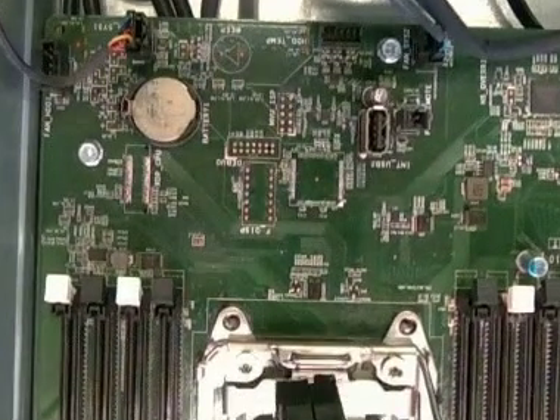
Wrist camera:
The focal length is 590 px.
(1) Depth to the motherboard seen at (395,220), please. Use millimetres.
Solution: 188 millimetres
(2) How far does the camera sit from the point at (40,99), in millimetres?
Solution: 184 millimetres
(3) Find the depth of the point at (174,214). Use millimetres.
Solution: 186 millimetres
